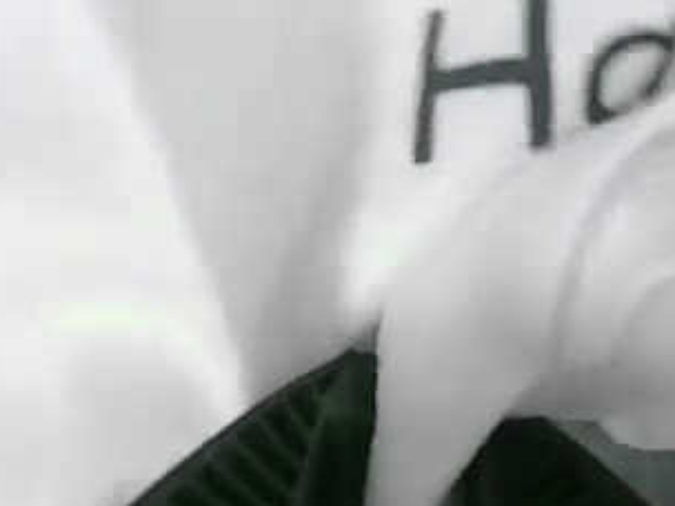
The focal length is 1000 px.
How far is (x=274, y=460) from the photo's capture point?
0.370ft

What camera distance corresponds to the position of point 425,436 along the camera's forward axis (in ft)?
0.40

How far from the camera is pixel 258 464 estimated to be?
0.11 m

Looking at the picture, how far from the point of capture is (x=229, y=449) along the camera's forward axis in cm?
11.3
